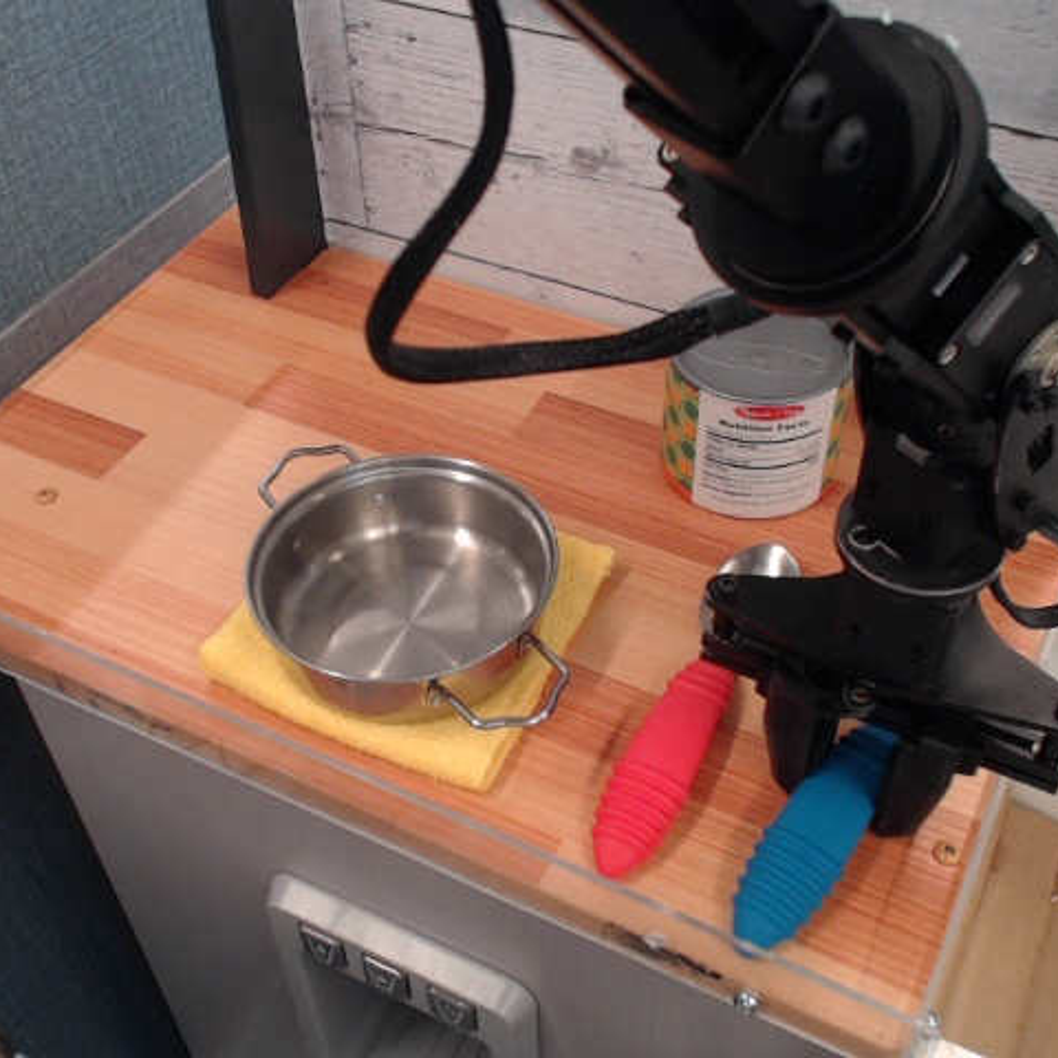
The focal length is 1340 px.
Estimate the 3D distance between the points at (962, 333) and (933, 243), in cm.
4.4
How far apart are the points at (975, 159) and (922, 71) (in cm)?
1.6
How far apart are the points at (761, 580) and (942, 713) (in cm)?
6.0
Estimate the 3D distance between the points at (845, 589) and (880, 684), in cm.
3.1
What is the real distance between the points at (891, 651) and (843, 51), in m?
0.20
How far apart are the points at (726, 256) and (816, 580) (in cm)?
16.6
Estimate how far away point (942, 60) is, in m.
0.21
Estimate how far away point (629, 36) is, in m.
0.16
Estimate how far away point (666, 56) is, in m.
0.17
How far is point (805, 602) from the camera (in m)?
0.37
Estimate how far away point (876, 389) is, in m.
0.31
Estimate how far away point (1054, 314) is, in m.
0.26
